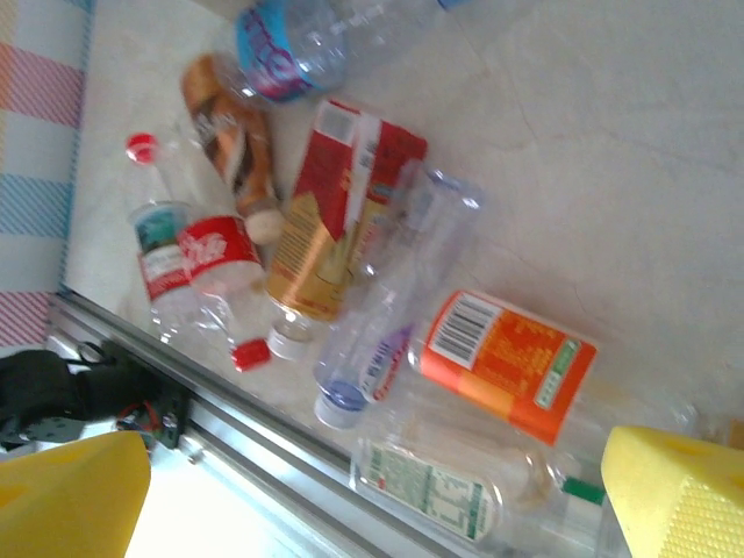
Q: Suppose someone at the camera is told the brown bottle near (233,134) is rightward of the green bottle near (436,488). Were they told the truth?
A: No
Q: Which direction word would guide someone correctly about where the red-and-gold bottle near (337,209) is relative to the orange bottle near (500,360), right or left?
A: Left
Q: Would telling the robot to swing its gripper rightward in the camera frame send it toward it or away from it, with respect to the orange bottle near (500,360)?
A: Toward it
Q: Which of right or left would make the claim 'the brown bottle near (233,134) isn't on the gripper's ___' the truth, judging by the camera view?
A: Right
